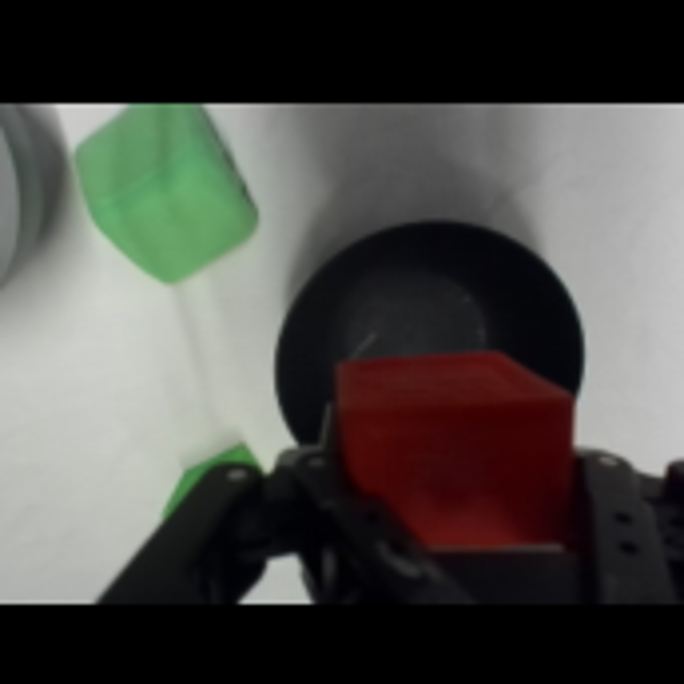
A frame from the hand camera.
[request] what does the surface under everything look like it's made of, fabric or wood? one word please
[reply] fabric
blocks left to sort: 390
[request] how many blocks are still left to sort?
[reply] 390 blocks
[request] Quick check: how far is the red cube seen at (455,451) from the green cube seen at (165,192), in cm?
[reply] 22
[request] Find the depth of the red cube seen at (455,451). [cm]
[reply] 11
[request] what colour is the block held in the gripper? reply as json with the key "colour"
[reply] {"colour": "red"}
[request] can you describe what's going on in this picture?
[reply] a black gripper is holding a red block over a round black bowl on a white surface. there are green blocks off to the left, one of them partly hidden by the gripper. part of a round grey object shows at the left edge.
[request] I'd like the distance from the camera to point (542,228). [cm]
[reply] 30
